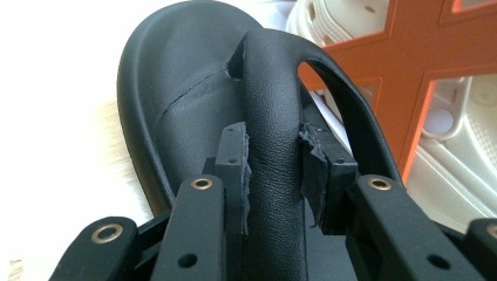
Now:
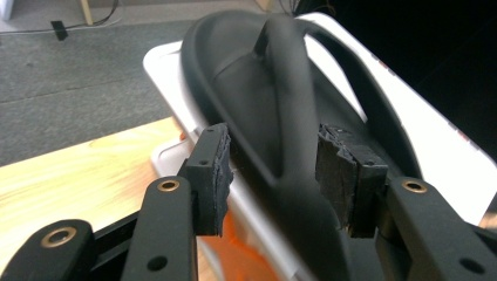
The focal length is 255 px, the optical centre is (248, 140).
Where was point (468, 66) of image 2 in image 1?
out of view
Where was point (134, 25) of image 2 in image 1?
out of view
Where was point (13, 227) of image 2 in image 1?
[63, 48]
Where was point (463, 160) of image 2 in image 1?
out of view
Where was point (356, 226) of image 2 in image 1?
on the gripper
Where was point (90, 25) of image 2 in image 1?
out of view
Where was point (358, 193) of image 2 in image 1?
on the gripper
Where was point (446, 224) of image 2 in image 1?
on the gripper
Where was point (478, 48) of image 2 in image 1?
out of view
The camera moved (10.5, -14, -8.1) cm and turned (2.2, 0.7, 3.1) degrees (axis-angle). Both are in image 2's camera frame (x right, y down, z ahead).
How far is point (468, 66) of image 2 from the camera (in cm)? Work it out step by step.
In image 1: out of view, so can't triangulate
Estimated depth ≈ 87.3 cm
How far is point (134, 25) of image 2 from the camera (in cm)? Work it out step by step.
In image 1: out of view, so can't triangulate
Estimated depth ≈ 138.9 cm
